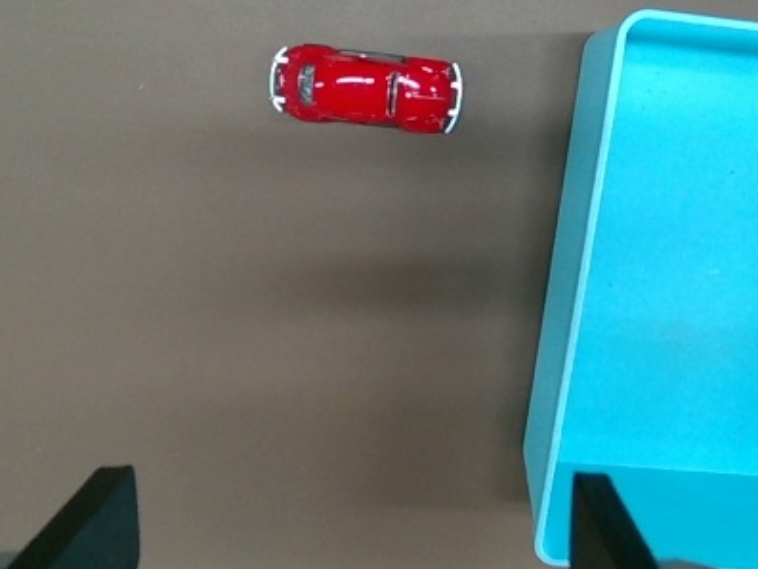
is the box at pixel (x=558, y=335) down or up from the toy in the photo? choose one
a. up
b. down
b. down
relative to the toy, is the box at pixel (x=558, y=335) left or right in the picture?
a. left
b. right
b. right
